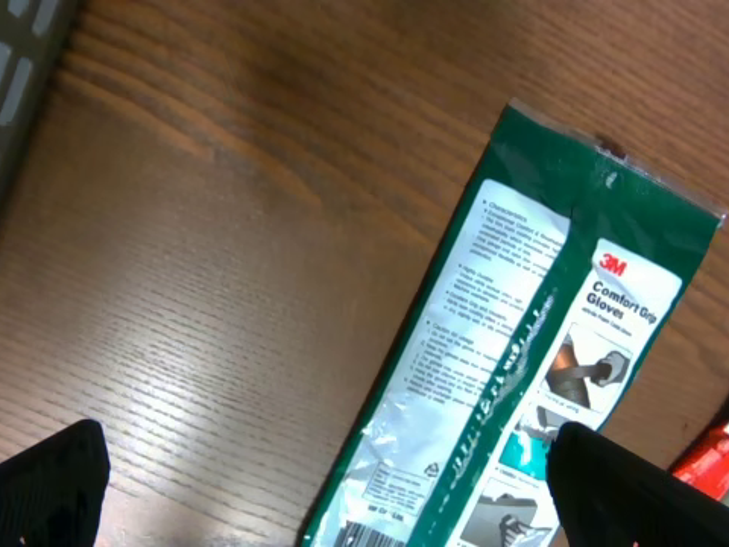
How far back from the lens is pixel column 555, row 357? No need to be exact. 11 inches
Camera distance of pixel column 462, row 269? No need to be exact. 10 inches
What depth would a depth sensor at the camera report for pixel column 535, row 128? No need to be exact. 10 inches
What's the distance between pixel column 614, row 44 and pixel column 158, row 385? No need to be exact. 12 inches
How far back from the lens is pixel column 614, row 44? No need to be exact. 11 inches
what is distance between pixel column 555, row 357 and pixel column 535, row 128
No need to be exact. 5 inches
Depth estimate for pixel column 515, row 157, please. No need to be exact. 10 inches
